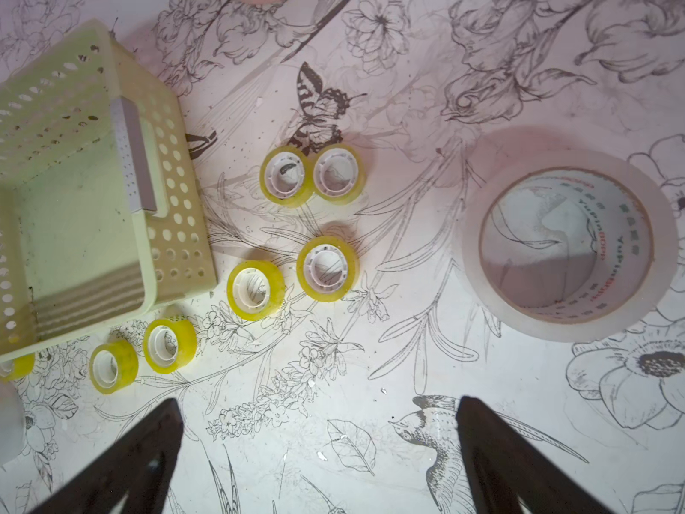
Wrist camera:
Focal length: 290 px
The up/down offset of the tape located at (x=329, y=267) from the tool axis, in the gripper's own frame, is 3.1 cm down.
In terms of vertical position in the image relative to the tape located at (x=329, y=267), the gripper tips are further down.
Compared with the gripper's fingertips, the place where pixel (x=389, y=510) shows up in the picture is lower.
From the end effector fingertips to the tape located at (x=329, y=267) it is 15.4 cm.
